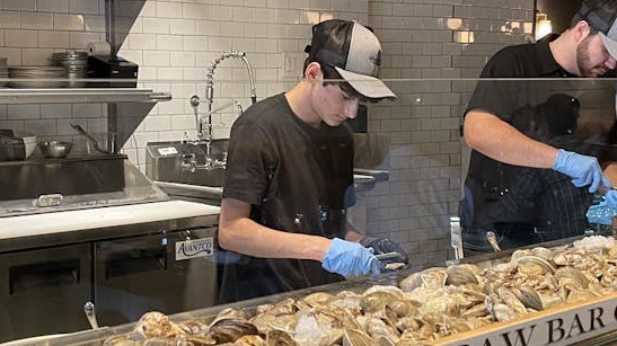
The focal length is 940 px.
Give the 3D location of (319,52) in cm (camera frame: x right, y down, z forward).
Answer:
(2, -25, 195)

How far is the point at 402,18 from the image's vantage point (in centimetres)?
640

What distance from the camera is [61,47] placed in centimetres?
473

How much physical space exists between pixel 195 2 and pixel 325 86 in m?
3.59

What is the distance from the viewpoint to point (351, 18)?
19.6ft

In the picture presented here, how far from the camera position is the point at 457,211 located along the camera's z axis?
1.97 metres

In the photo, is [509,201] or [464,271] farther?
[509,201]

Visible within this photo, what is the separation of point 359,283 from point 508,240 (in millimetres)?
501

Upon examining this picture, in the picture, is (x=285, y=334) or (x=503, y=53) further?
(x=503, y=53)

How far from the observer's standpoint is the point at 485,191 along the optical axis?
2.03 metres

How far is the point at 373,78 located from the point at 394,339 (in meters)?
0.70

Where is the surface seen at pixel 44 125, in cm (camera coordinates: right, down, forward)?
(-87, -16, 309)

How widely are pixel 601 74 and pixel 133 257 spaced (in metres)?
1.65

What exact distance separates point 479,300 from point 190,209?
59cm

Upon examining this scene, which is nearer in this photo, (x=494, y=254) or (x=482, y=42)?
(x=494, y=254)

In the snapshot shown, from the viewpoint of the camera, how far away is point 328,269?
173 centimetres

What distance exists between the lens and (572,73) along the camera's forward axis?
279 cm

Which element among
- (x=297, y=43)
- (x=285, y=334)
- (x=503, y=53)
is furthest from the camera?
(x=297, y=43)

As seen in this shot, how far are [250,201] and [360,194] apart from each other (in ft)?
0.71

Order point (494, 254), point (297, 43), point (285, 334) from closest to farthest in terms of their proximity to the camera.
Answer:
point (285, 334) → point (494, 254) → point (297, 43)

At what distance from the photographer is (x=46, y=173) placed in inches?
110

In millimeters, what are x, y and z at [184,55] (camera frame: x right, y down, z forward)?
(-687, -649, 5200)

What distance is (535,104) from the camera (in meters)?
2.05
